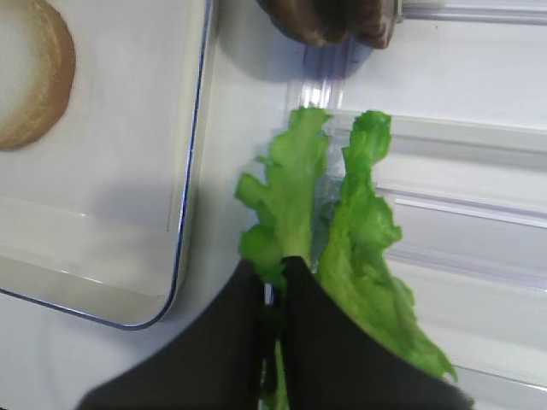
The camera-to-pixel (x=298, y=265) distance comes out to 110 millimetres.
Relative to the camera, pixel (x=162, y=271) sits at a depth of 237 millimetres.
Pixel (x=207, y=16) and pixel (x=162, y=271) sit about 140 millimetres from each other.
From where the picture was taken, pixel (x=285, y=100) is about 213 millimetres away.
